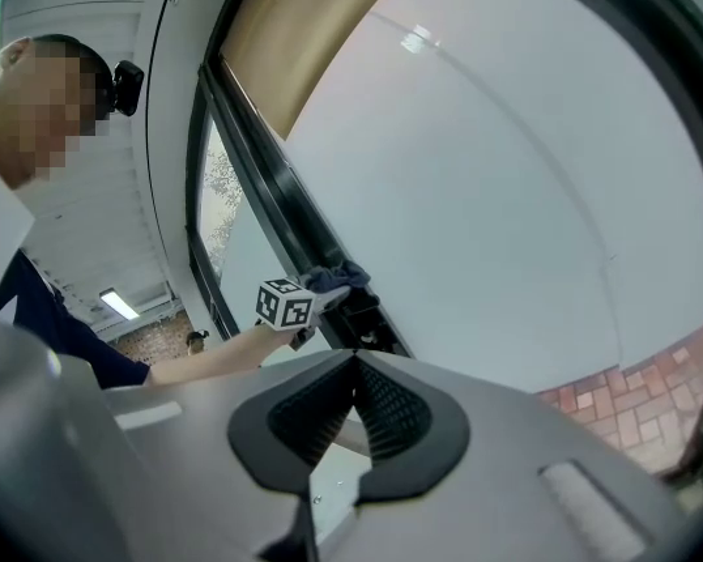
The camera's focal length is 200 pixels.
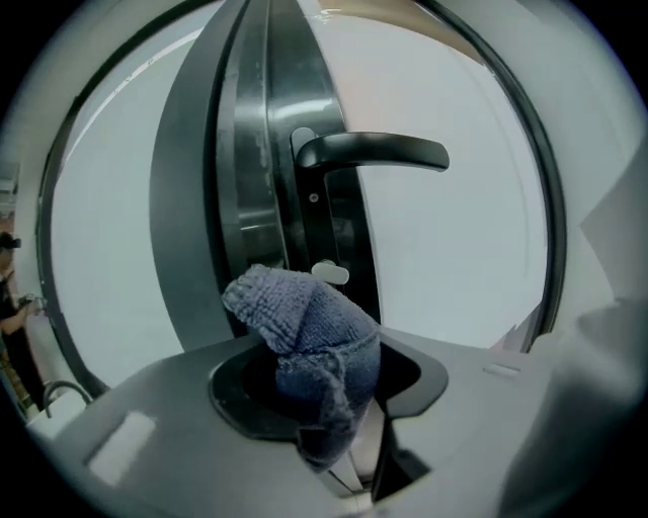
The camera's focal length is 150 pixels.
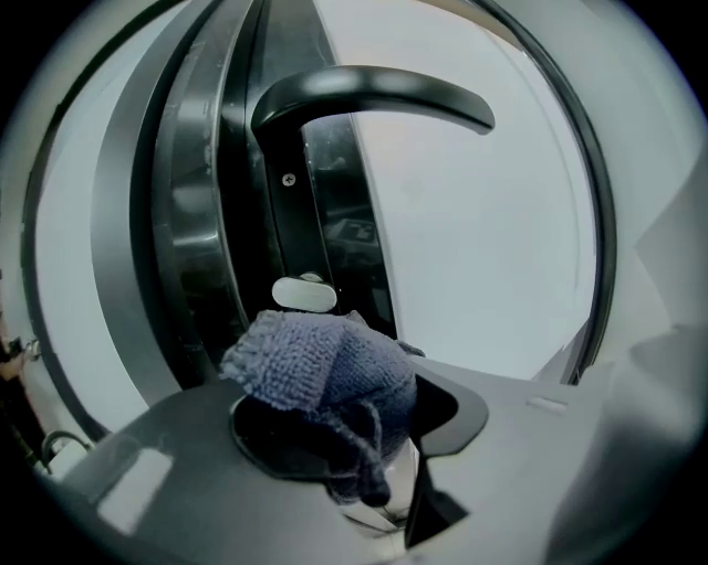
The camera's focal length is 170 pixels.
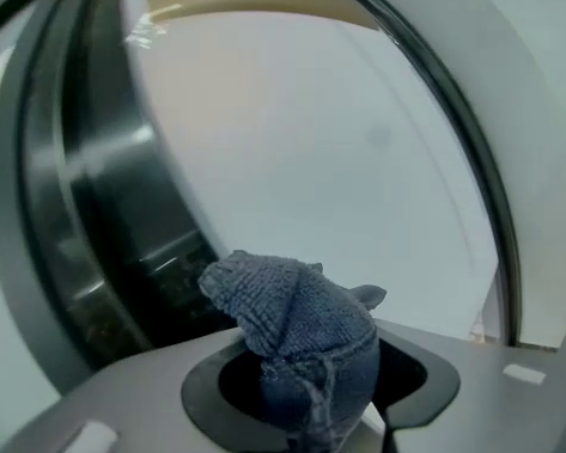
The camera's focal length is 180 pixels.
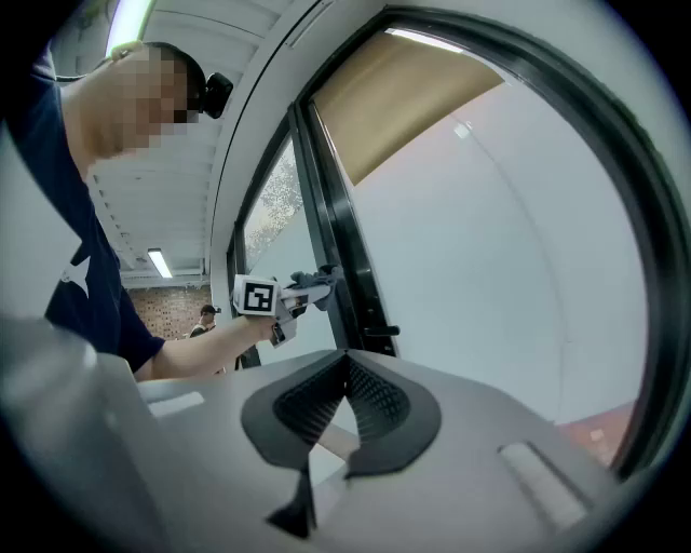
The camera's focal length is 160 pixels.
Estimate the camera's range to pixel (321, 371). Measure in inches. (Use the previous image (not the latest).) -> Its depth is about 2.2 inches.
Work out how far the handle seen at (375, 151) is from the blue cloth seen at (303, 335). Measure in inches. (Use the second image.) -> 4.3 inches or so.
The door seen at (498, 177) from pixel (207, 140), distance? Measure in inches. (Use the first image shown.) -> About 61.7 inches apart.
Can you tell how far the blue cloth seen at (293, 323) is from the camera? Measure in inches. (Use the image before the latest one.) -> The depth is 2.5 inches.
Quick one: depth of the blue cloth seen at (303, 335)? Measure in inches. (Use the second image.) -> Roughly 2.8 inches from the viewpoint.
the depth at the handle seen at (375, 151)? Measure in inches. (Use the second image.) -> Estimated at 3.0 inches.
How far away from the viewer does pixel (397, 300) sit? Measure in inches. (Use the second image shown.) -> It's 6.5 inches away.
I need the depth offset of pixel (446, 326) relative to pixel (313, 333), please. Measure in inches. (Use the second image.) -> It's 4.1 inches farther away.
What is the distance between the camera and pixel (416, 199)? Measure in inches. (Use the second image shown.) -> It's roughly 6.2 inches from the lens.
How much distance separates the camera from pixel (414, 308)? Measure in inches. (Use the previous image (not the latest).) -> 8.5 inches.
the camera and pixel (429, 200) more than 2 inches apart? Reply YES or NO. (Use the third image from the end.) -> YES.
